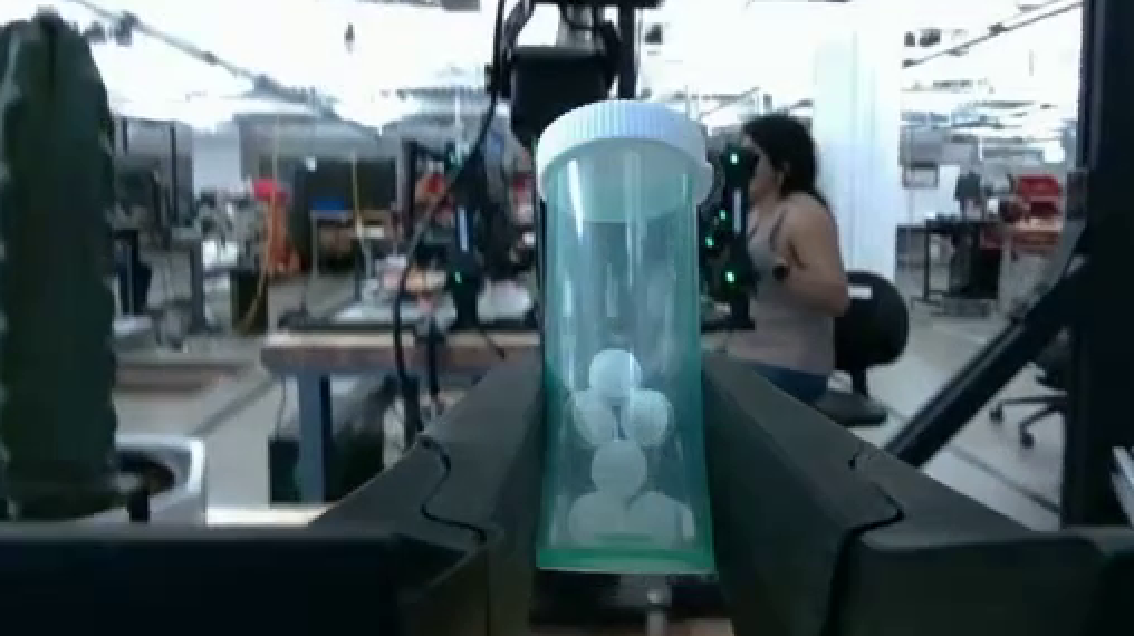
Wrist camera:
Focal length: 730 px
Do you know how wide the green bottle at pixel (621, 344) is, in inches? Format: JSON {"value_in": 0.9}
Give me a length estimate for the green bottle at pixel (621, 344). (Unit: inches) Format: JSON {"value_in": 2.5}
How much distance separates the camera from the green bottle at pixel (621, 344), in inches? Format: JSON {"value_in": 3.9}
